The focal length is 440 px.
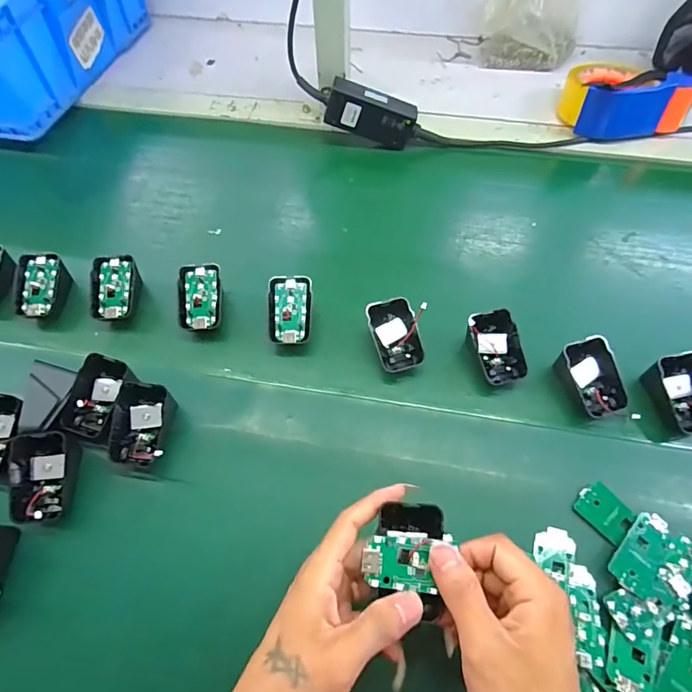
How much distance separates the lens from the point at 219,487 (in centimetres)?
39.0

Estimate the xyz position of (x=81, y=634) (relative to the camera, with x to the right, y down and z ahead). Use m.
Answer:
(-0.204, 0.223, 0.340)

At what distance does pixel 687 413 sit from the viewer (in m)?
0.395

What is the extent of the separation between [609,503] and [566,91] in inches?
21.98

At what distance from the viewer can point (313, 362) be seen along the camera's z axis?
0.452m

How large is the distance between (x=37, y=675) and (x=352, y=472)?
275mm

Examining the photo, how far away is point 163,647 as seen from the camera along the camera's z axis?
0.342 metres

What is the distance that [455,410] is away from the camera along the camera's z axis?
413 mm

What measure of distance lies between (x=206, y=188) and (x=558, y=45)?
1.918ft

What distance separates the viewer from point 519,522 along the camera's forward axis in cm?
36.2

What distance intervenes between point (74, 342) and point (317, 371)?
0.258 m

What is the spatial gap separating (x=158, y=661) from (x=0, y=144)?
29.03 inches

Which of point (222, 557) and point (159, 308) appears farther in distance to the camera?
point (159, 308)

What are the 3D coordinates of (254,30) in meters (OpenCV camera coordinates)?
(-0.165, -0.567, 0.793)

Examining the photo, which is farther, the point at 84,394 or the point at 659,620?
the point at 84,394

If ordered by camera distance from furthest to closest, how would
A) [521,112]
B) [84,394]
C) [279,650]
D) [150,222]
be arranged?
[521,112]
[150,222]
[84,394]
[279,650]

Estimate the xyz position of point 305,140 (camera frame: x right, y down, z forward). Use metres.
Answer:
(-0.059, -0.304, 0.652)

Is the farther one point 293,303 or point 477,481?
point 293,303

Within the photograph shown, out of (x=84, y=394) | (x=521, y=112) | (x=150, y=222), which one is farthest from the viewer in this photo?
(x=521, y=112)

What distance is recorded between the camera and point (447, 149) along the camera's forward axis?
2.041ft

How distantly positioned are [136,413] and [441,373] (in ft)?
0.940

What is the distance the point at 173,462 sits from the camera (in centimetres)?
39.3

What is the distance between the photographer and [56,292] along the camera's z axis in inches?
18.55
